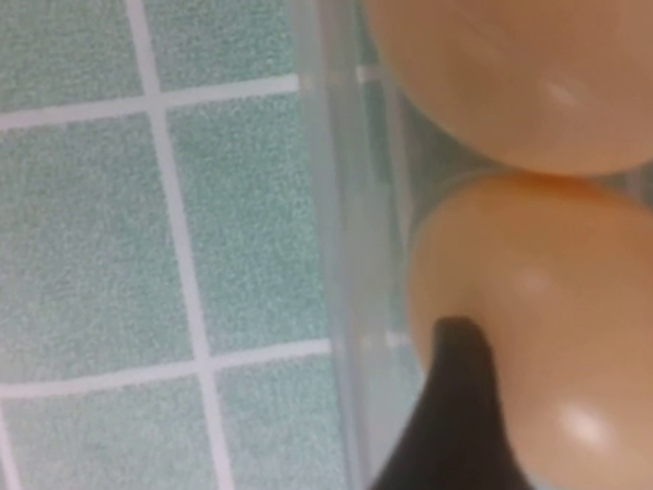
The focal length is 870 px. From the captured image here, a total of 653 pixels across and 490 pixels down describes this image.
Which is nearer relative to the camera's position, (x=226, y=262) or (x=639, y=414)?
(x=639, y=414)

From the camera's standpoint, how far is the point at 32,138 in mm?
149

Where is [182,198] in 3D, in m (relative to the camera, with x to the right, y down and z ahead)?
(-0.025, -0.008, 0.152)

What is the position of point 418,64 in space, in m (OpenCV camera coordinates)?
(0.012, -0.025, 0.118)

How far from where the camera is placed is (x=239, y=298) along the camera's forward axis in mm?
158

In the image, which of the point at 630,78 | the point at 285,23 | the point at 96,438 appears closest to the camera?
the point at 630,78

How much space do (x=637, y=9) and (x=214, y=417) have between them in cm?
10.3

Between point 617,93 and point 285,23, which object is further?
point 285,23

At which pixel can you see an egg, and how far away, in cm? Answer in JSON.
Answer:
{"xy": [597, 338], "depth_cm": 11.8}

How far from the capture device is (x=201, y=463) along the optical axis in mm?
167

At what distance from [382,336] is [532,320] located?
0.146 ft

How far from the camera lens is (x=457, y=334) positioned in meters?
0.109

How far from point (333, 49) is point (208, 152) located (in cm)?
2.8

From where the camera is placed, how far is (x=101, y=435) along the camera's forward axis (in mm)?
166

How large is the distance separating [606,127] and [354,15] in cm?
5.0

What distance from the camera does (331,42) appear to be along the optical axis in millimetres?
145

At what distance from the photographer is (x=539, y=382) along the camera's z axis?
0.393 feet

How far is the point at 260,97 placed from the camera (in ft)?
0.483
